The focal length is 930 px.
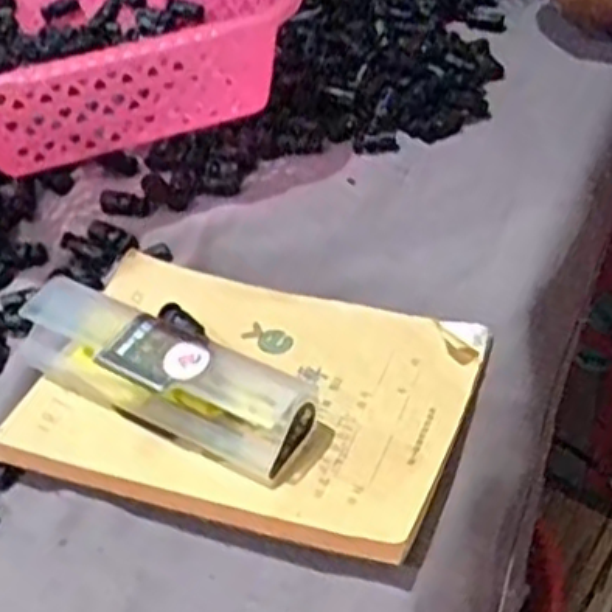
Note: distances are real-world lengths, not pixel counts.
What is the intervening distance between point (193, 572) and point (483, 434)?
153mm

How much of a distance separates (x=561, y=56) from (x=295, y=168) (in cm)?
21.9

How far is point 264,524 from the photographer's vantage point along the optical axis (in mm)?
398

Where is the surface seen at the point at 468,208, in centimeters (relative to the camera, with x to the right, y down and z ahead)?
(9.6, -5.6, 54.8)

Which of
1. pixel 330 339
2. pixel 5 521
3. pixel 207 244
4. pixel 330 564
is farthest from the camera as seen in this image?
pixel 207 244

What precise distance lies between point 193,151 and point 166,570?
27.4cm

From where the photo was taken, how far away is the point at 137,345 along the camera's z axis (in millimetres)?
443

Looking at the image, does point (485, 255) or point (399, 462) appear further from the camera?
point (485, 255)

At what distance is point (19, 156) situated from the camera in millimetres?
551

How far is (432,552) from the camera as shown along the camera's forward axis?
389mm

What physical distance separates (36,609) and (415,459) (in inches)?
6.96

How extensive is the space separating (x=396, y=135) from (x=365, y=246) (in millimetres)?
98

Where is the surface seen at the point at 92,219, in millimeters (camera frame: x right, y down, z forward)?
(-122, -48, 560)

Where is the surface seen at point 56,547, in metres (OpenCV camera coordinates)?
(-0.111, 0.108, 0.417)

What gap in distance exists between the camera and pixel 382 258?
0.53 meters

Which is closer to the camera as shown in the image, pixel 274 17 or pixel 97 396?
pixel 97 396

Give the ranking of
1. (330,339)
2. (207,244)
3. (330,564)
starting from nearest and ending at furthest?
(330,564)
(330,339)
(207,244)

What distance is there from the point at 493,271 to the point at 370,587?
0.647 ft

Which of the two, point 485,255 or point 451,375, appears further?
point 485,255

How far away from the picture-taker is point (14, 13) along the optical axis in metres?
0.69

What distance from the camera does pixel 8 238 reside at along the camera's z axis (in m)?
0.56

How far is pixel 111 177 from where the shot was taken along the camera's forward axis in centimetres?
58.6

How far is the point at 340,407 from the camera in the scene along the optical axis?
44.5 cm
